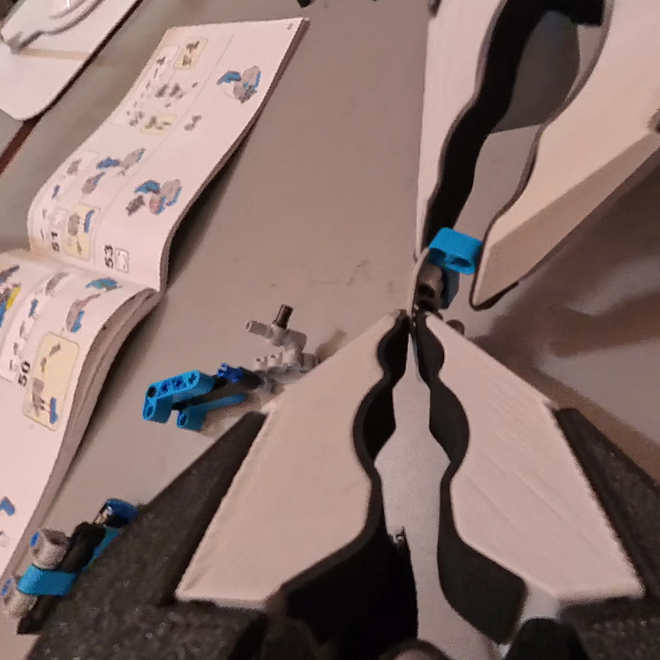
- how far behind the spot at x=245, y=489, depth-wise, is the spot at x=461, y=179?
- About 5.8 centimetres
- What distance is the spot at x=318, y=496 from the camera at?
- About 7.7 centimetres
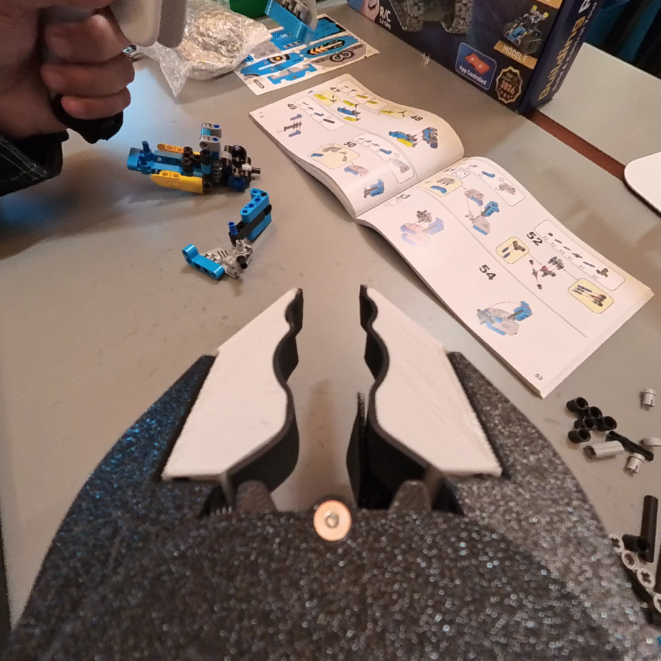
- how far behind the spot at x=191, y=409, depth-wise, is the spot at x=443, y=147?
- About 19.2 centimetres
- What distance is the spot at x=216, y=331 from the camera at?
- About 21.5 centimetres
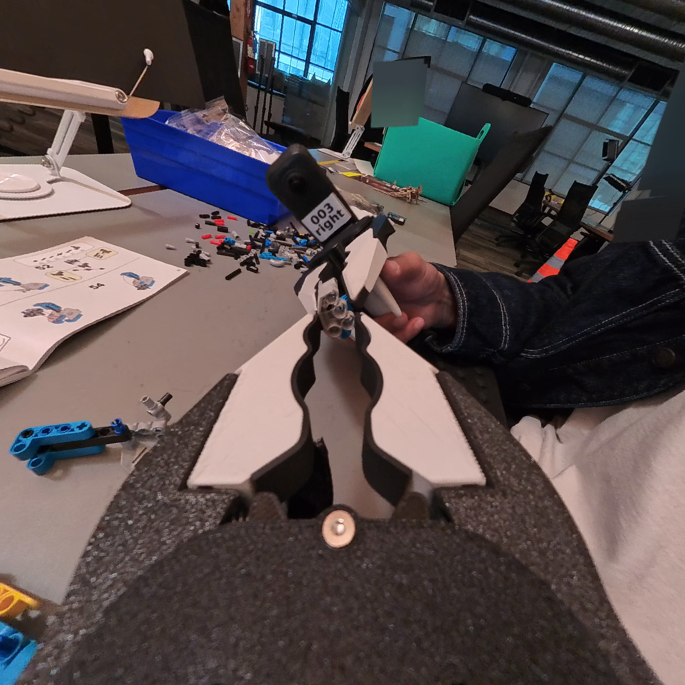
- how far behind the spot at x=435, y=288, depth-wise, is the spot at x=250, y=28?
- About 290.5 centimetres
- What distance is the spot at x=643, y=1 from the camera at?
- About 317.9 centimetres
